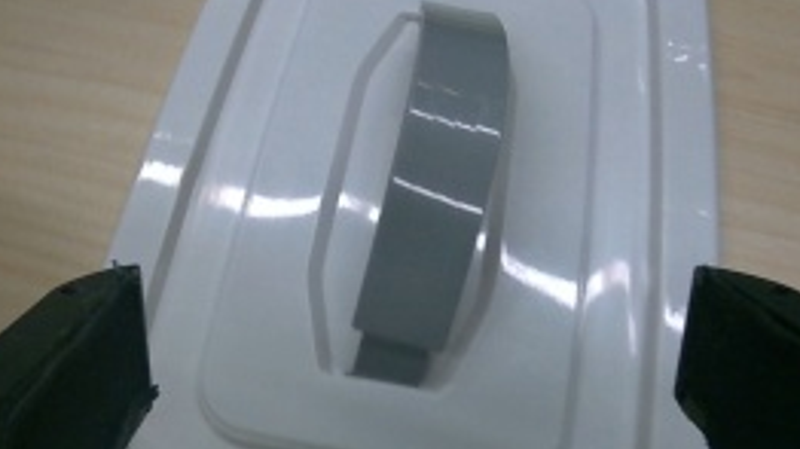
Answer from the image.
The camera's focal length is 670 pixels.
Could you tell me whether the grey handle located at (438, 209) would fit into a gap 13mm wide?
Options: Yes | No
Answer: No
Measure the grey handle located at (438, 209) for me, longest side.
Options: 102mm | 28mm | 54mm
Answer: 102mm
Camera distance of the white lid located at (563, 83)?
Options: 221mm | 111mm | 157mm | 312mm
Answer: 221mm
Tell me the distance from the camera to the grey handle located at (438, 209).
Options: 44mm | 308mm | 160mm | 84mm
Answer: 160mm
